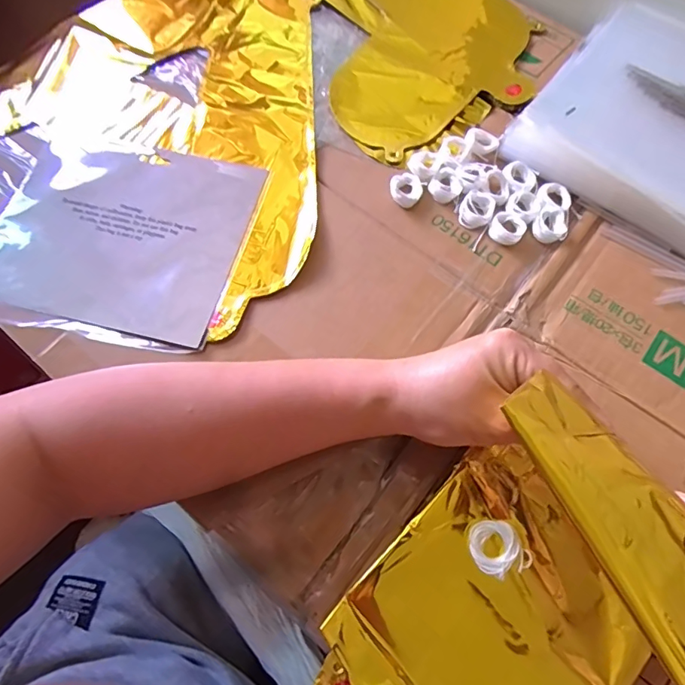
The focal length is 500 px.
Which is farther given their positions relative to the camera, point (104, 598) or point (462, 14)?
point (462, 14)

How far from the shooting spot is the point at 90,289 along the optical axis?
0.389 meters

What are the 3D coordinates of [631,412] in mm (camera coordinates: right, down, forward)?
(196, 48, 339)

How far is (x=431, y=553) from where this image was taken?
12.13 inches

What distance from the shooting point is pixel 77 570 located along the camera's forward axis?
43.2 centimetres

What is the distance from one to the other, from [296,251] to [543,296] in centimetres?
19.0

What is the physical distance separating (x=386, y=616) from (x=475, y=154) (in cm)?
35.9

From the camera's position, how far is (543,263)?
391 millimetres

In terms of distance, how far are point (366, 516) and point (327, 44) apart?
1.482 feet

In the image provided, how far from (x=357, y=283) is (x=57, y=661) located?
0.353 metres

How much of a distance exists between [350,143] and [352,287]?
150 millimetres

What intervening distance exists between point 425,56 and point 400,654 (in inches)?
20.78

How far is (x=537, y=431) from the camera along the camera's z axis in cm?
20.8

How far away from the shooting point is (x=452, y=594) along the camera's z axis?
300mm

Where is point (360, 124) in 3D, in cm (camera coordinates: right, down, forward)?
(1.6, -19.6, 44.9)

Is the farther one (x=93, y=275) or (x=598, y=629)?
(x=93, y=275)

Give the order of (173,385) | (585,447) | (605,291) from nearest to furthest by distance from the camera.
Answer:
(585,447)
(173,385)
(605,291)

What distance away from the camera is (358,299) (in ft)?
1.225

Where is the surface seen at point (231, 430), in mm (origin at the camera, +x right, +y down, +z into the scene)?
(-62, 49, 276)

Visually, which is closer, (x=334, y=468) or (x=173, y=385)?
(x=173, y=385)

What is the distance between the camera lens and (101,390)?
26.5cm

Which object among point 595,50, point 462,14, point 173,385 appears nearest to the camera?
point 173,385

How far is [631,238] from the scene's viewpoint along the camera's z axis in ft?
1.322
